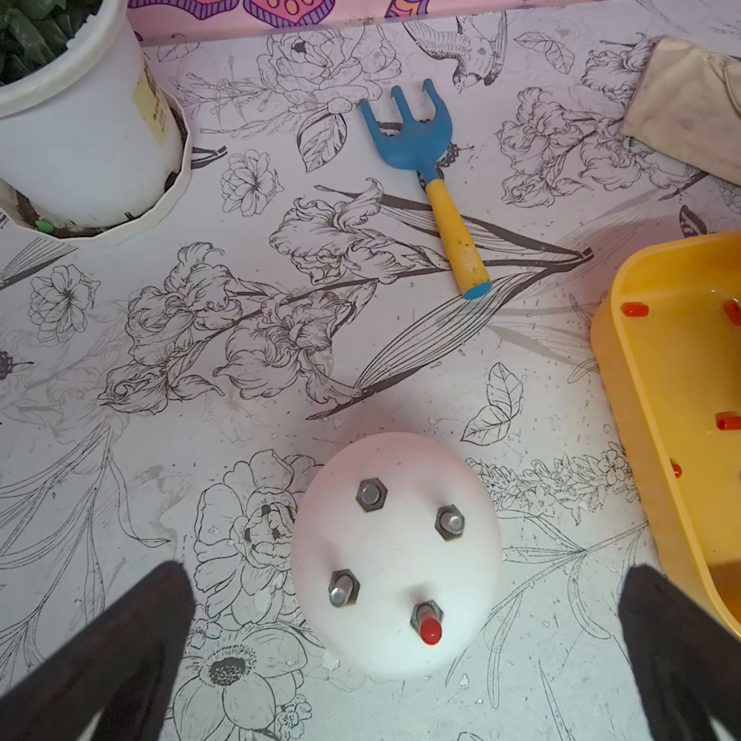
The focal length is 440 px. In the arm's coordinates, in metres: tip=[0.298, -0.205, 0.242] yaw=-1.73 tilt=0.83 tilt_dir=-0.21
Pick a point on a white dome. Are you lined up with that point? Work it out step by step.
White dome: at (405, 547)
Going straight down, the gripper lands at: (394, 553)
Offset right in the picture ≈ 0.005 m
Offset up in the picture ≈ 0.002 m
Picture right, in the arm's axes = (cos(yaw), sin(yaw)) = (cos(-1.73), sin(-1.73)) = (-0.159, -0.987)
Picture up, in the arm's axes = (-sin(yaw), cos(yaw)) = (0.987, -0.159)
Move = offset right × picture right + offset up × picture up = 0.005 × (-0.159, -0.987) + 0.002 × (0.987, -0.159) = (0.001, -0.005) m
New position = tip + move = (0.298, -0.205) + (0.001, -0.005) = (0.299, -0.210) m
Length of the move = √(0.001² + (-0.005)²) = 0.005 m
Lined up (within 0.02 m)? 0.005 < 0.02, so yes
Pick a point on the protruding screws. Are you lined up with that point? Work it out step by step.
Protruding screws: at (371, 495)
Going straight down, the gripper lands at: (394, 553)
Offset right in the picture ≈ -0.011 m
Offset up in the picture ≈ 0.024 m
Picture right, in the arm's axes = (cos(yaw), sin(yaw)) = (cos(-1.73), sin(-1.73)) = (-0.159, -0.987)
Picture up, in the arm's axes = (-sin(yaw), cos(yaw)) = (0.987, -0.159)
Move = offset right × picture right + offset up × picture up = -0.011 × (-0.159, -0.987) + 0.024 × (0.987, -0.159) = (0.025, 0.007) m
New position = tip + move = (0.298, -0.205) + (0.025, 0.007) = (0.323, -0.198) m
Length of the move = √(0.025² + 0.007²) = 0.026 m
Lined up (within 0.02 m)? 0.026 ≥ 0.02, so no
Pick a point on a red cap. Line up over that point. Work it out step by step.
Red cap: at (431, 629)
Going straight down, the gripper lands at: (394, 553)
Offset right in the picture ≈ 0.015 m
Offset up in the picture ≈ -0.026 m
Picture right, in the arm's axes = (cos(yaw), sin(yaw)) = (cos(-1.73), sin(-1.73)) = (-0.159, -0.987)
Picture up, in the arm's axes = (-sin(yaw), cos(yaw)) = (0.987, -0.159)
Move = offset right × picture right + offset up × picture up = 0.015 × (-0.159, -0.987) + (-0.026) × (0.987, -0.159) = (-0.028, -0.011) m
New position = tip + move = (0.298, -0.205) + (-0.028, -0.011) = (0.270, -0.216) m
Length of the move = √((-0.028)² + (-0.011)²) = 0.030 m
Lined up to begin with (within 0.02 m)? 0.030 ≥ 0.02, so no
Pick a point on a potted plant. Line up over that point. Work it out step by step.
Potted plant: at (59, 125)
Going straight down, the gripper lands at: (394, 553)
Offset right in the picture ≈ -0.212 m
Offset up in the picture ≈ 0.229 m
Picture right, in the arm's axes = (cos(yaw), sin(yaw)) = (cos(-1.73), sin(-1.73)) = (-0.159, -0.987)
Picture up, in the arm's axes = (-sin(yaw), cos(yaw)) = (0.987, -0.159)
Move = offset right × picture right + offset up × picture up = -0.212 × (-0.159, -0.987) + 0.229 × (0.987, -0.159) = (0.260, 0.173) m
New position = tip + move = (0.298, -0.205) + (0.260, 0.173) = (0.558, -0.032) m
Length of the move = √(0.260² + 0.173²) = 0.312 m
Lined up to begin with (within 0.02 m)? 0.312 ≥ 0.02, so no
